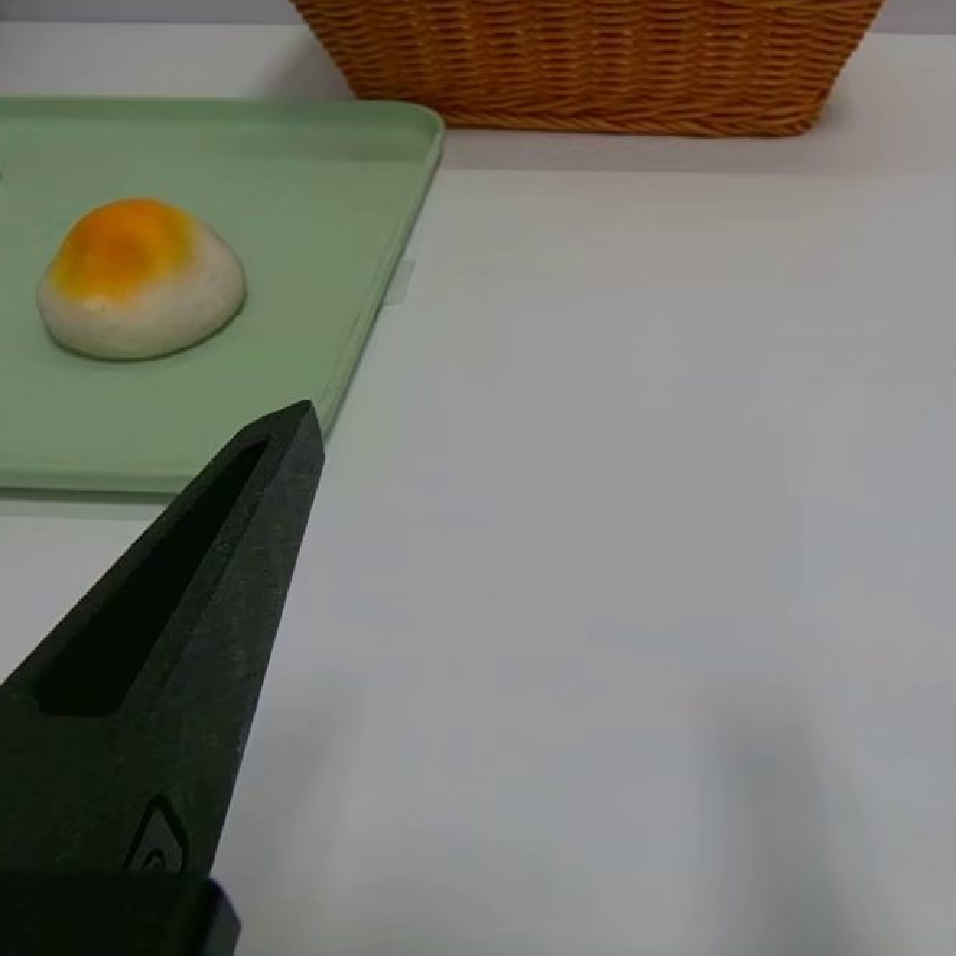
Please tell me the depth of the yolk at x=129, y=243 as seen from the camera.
29.7 centimeters

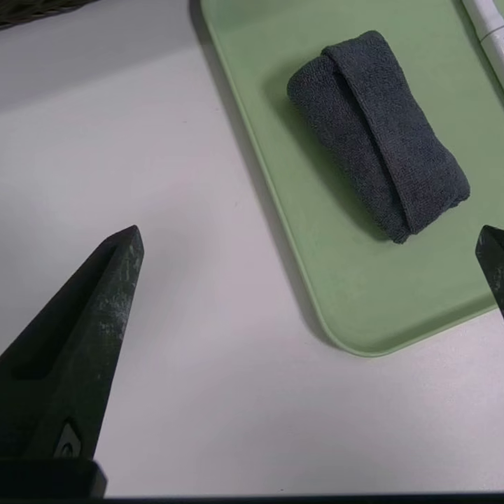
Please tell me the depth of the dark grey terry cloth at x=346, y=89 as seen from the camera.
25.4 centimeters

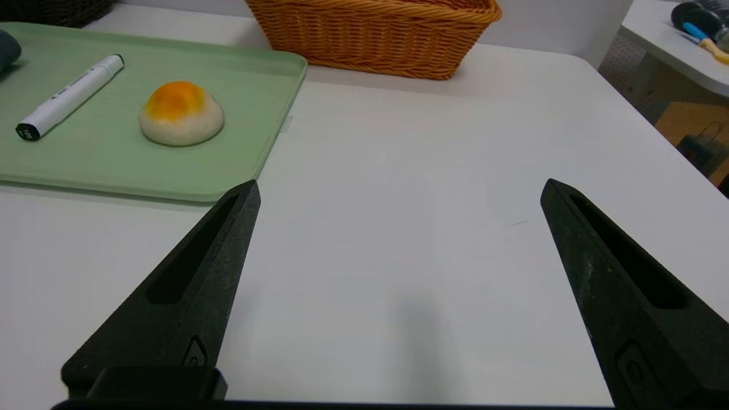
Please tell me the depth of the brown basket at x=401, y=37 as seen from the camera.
40.4 centimeters

